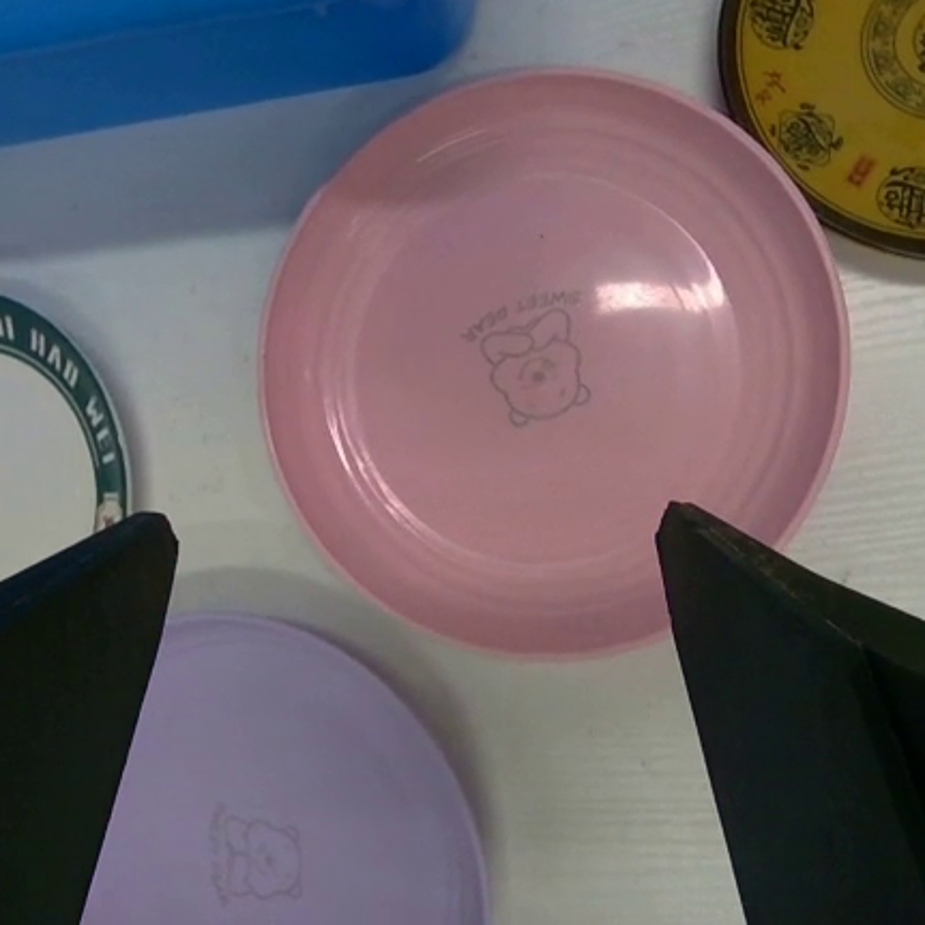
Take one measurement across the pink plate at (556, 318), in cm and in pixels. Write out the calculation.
Real size ~ 19.9 cm
Opposite edges: (318, 540), (787, 178)
Size in the image = sqrt((787 - 318)**2 + (540 - 178)**2) = 592 px
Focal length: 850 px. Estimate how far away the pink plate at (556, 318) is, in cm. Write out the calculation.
Depth = focal length * real size / size in the image = 850 * 19.9 / 592 = 28.6 cm
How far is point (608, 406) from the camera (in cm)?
30.0
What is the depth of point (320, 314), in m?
0.328
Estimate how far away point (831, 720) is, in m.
0.084
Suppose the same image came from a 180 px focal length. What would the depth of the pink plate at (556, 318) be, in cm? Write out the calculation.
Depth = focal length * real size / size in the image = 180 * 19.9 / 592 = 6.1 cm
